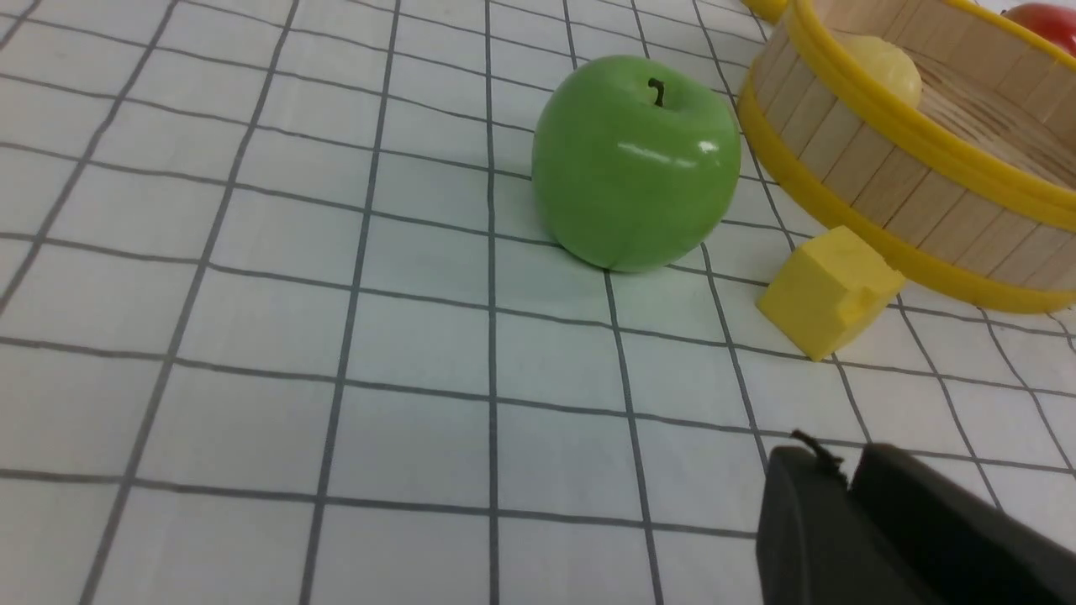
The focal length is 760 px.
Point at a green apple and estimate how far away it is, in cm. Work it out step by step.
Location: (636, 137)
Edges: (584, 260), (678, 73)
Apparent size = sqrt((678 - 584)^2 + (260 - 73)^2) = 209 px
Physical size: about 7.8 cm
Depth = focal length * physical size / apparent size = 760 * 7.8 / 209 = 28.4 cm
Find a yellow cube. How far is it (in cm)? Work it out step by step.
Location: (830, 291)
Edges: (787, 335), (870, 247)
Apparent size = sqrt((870 - 787)^2 + (335 - 247)^2) = 121 px
Physical size: about 4.8 cm
Depth = focal length * physical size / apparent size = 760 * 4.8 / 121 = 30.1 cm
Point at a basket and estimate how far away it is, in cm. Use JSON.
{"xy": [943, 177], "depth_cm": 33.0}
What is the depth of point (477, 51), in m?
0.392
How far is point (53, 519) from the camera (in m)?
0.184
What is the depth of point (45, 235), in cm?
23.9
